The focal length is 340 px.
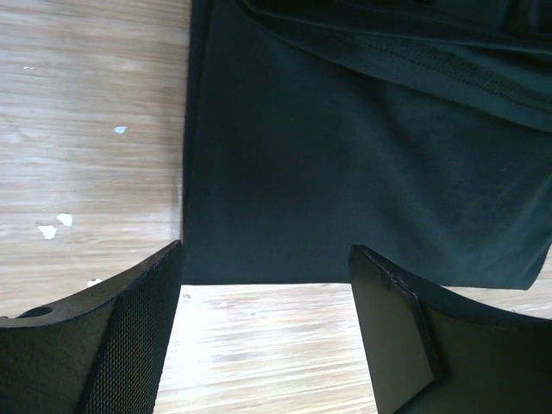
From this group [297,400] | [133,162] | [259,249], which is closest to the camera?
[133,162]

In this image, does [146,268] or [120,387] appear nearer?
[120,387]

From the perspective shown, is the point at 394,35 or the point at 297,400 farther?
the point at 297,400

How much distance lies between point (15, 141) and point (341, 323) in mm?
220

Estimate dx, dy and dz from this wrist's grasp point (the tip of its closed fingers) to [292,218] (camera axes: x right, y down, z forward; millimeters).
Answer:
(12, -13, 29)

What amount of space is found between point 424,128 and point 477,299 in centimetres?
18.6

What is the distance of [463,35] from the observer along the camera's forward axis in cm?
14.8

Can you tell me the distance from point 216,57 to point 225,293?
0.434ft

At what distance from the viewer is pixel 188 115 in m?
0.147

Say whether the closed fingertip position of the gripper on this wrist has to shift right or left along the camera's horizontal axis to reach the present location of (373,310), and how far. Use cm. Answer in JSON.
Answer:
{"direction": "right", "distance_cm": 3.6}

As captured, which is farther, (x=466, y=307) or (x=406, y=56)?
(x=406, y=56)

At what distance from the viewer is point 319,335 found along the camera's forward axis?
248mm

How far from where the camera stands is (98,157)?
0.486 feet

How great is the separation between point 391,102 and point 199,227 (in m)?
0.110

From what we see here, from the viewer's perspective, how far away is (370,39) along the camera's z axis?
140 mm

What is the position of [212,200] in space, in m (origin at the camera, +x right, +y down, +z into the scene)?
(-0.031, -0.004, 0.164)

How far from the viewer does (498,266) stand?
0.224 m

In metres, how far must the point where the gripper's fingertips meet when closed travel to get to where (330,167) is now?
0.053

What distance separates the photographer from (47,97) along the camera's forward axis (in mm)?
132

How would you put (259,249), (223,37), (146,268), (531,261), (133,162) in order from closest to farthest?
(146,268)
(223,37)
(133,162)
(259,249)
(531,261)

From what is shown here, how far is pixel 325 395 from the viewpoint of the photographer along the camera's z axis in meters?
0.290

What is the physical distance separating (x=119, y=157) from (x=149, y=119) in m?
0.022

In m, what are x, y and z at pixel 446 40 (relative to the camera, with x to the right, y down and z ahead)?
(0.074, -0.073, 0.146)

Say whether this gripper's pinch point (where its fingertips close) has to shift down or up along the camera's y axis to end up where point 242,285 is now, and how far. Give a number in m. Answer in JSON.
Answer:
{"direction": "down", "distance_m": 0.029}

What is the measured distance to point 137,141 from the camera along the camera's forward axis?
149mm

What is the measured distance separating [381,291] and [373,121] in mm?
88

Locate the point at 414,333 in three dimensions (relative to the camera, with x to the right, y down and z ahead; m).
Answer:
(0.034, 0.031, 0.083)
